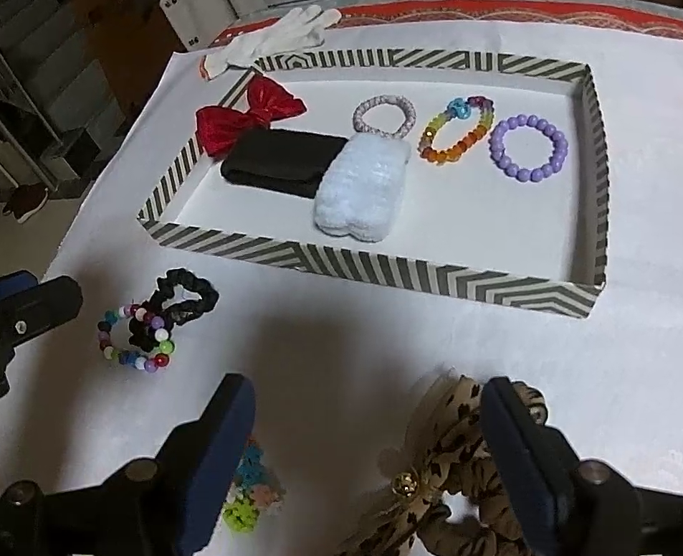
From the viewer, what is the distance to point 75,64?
2096 mm

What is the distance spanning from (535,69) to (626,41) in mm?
185

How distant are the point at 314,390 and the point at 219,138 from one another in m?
0.237

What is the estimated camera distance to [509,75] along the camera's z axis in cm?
33.9

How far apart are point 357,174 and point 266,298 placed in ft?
0.335

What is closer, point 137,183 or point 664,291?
point 664,291

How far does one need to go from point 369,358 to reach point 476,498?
0.335 ft

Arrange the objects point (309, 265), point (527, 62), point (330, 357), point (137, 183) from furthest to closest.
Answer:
point (137, 183), point (527, 62), point (309, 265), point (330, 357)

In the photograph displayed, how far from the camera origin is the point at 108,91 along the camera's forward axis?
7.224 feet

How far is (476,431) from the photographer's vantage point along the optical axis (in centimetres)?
18.3

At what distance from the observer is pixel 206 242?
0.308 m

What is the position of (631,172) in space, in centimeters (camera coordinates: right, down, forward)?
(22.2, -8.1, 27.7)

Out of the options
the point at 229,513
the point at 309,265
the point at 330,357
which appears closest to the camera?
the point at 229,513

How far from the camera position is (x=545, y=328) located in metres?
0.234

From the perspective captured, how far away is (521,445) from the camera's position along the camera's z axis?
81 mm

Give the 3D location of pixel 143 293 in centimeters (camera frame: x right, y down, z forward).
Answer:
(-15.8, 1.3, 32.5)

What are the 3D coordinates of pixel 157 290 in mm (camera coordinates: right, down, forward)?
(-145, 10, 324)

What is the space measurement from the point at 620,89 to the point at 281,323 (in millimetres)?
372

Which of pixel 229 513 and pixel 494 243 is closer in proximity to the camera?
pixel 229 513

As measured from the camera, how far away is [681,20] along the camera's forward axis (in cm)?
38.0

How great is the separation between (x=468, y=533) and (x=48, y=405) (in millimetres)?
321

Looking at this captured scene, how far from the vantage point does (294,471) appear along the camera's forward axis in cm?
22.7

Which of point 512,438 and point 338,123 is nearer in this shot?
point 512,438
